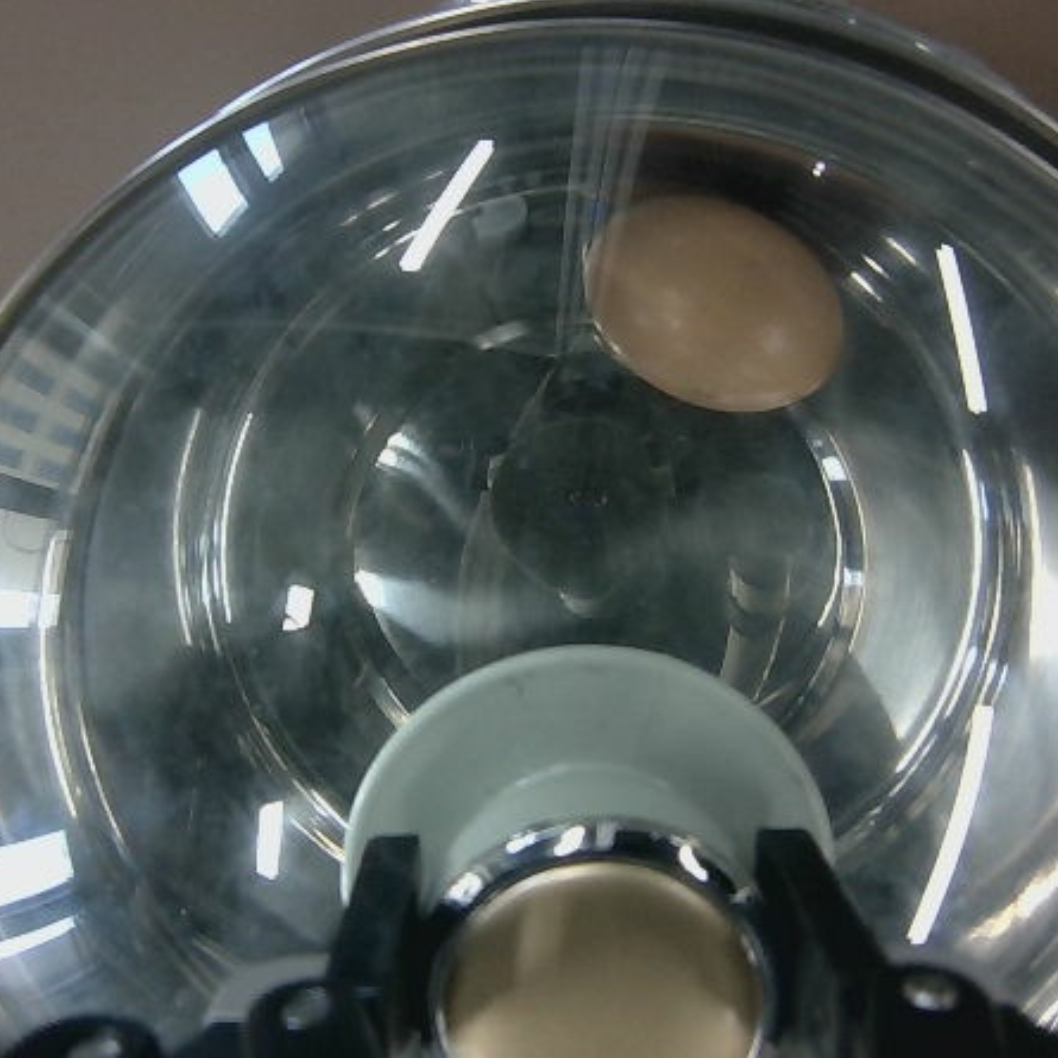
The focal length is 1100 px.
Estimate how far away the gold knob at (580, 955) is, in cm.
12.7
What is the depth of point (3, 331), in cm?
18.2
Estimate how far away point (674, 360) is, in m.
0.24
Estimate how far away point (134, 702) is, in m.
0.23
